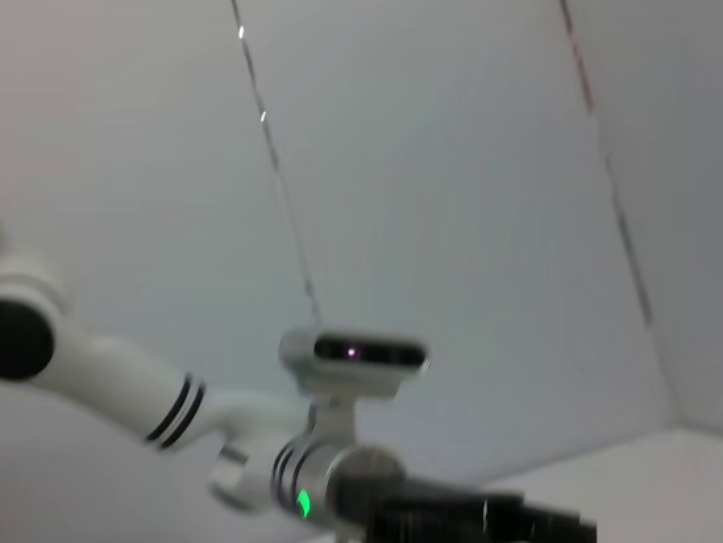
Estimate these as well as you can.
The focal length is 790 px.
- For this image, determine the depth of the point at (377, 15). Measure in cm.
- 95.3 centimeters.
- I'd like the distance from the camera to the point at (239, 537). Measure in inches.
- 35.8 inches.
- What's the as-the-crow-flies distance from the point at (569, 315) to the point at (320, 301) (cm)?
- 31.1 centimeters.
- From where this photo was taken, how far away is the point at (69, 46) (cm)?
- 88.1 centimeters.
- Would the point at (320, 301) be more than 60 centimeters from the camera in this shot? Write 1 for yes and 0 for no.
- 1
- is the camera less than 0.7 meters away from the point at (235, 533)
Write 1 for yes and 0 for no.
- 0
